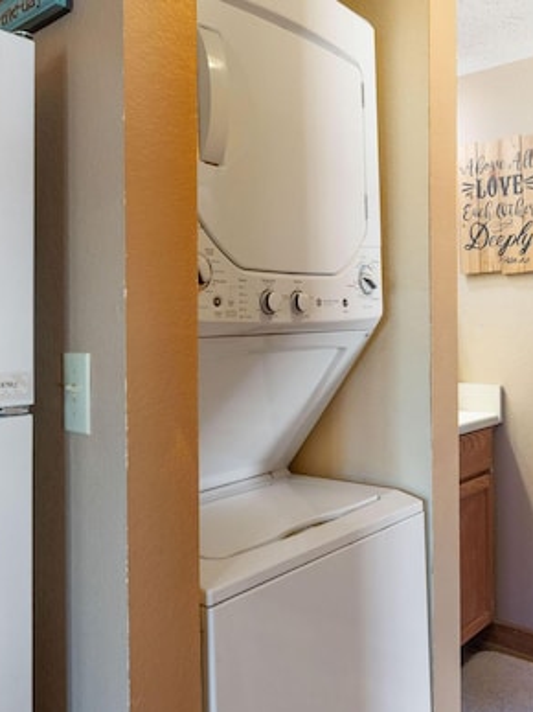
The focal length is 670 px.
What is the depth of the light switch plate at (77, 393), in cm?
94.0
